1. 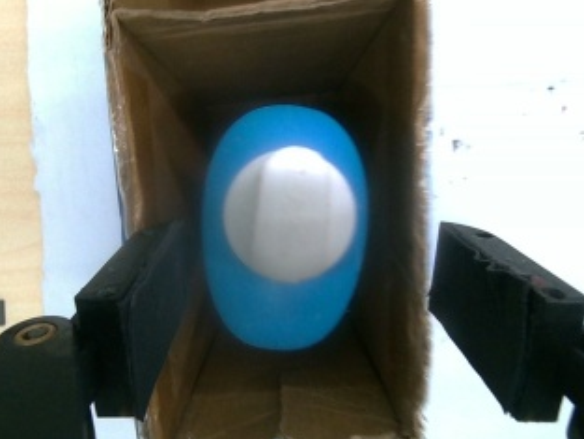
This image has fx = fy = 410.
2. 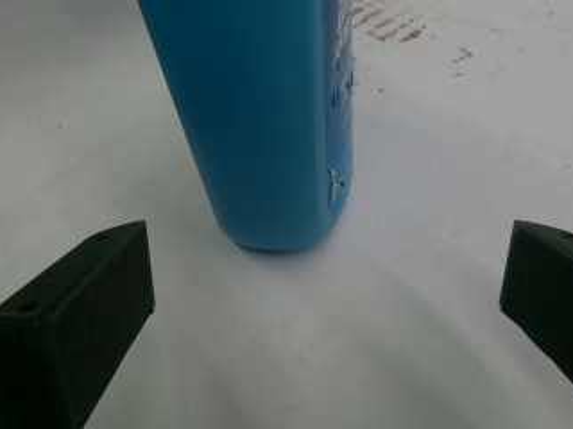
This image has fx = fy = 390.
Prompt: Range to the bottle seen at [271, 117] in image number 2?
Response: The depth of the bottle seen at [271, 117] in image number 2 is 90 millimeters.

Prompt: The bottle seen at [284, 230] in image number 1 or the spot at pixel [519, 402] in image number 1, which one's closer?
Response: Between the bottle seen at [284, 230] in image number 1 and the spot at pixel [519, 402] in image number 1, the nearer to the camera turns out to be the spot at pixel [519, 402] in image number 1.

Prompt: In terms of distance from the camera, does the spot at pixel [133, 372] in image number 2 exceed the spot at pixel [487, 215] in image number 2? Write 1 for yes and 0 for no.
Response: 0

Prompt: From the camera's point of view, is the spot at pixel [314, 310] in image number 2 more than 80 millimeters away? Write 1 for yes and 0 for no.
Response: 1

